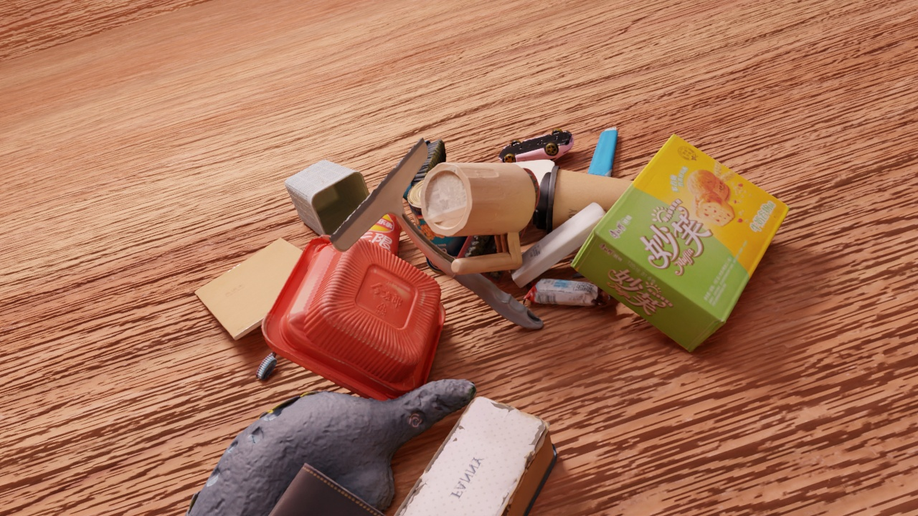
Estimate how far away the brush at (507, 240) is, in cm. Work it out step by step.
Opposite edges: (533, 172), (456, 273)
Actual size across the line of sight ≈ 15.8 cm
Size in the image = √((533 - 456)² + (273 - 172)²) = 127 px
Focal length ≈ 660 px
Depth = focal length × actual size / size in the image = 660 × 15.8 / 127 = 82.1 cm
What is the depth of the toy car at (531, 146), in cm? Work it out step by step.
Opposite edges: (499, 158), (573, 139)
Actual size across the line of sight ≈ 12.1 cm
Size in the image = √((573 - 499)² + (158 - 139)²) = 76 px
Depth = focal length × actual size / size in the image = 660 × 12.1 / 76 = 105.1 cm
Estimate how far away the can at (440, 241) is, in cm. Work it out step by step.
Opposite edges: (407, 191), (459, 256)
Actual size across the line of sight ≈ 10.9 cm
Size in the image = √((459 - 407)² + (256 - 191)²) = 83 px
Depth = focal length × actual size / size in the image = 660 × 10.9 / 83 = 86.7 cm
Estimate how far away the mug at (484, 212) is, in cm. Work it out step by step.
Opposite edges: (420, 204), (537, 204)
Actual size across the line of sight ≈ 12.9 cm
Size in the image = 537 - 420 = 117 px
Depth = focal length × actual size / size in the image = 660 × 12.9 / 117 = 72.8 cm
